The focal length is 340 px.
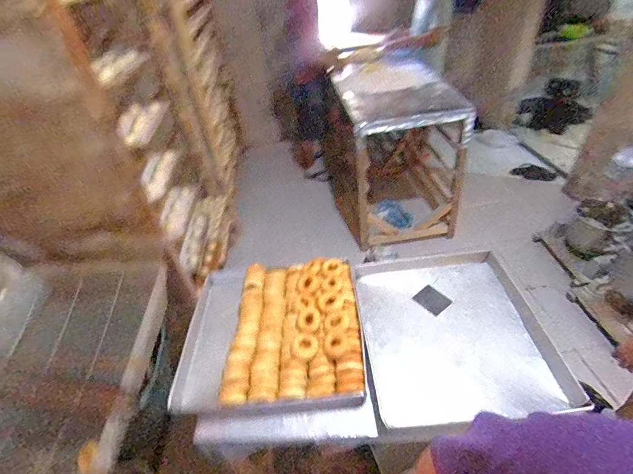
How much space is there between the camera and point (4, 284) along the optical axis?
1.14 metres

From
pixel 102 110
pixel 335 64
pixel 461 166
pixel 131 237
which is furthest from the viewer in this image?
pixel 335 64

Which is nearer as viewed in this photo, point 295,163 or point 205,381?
point 205,381

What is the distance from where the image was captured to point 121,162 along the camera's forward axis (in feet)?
3.74

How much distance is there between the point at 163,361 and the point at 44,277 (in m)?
0.51

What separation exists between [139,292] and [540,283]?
2.10m

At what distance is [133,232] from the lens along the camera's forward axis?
1.26 meters

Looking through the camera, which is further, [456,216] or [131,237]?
[456,216]

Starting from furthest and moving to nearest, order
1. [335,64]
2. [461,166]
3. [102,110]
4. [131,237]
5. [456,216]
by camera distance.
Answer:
[335,64]
[456,216]
[461,166]
[131,237]
[102,110]

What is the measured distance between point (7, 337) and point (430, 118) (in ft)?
6.92

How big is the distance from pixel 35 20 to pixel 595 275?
2500mm

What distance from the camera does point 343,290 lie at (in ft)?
3.44

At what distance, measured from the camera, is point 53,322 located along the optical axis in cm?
109.3

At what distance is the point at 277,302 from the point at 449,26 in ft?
6.63

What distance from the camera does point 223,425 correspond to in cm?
88.7

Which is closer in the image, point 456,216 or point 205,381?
point 205,381

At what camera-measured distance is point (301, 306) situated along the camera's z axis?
103.8 centimetres

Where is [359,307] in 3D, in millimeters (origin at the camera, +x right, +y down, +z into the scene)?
(135, 219, 1071)

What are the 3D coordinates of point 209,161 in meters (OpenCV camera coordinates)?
(-0.639, -0.448, 2.048)

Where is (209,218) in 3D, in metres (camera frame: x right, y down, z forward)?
(-0.577, -0.099, 1.849)

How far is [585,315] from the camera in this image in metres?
1.86

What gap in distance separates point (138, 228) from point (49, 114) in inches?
16.95

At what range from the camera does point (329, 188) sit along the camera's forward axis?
2.69m
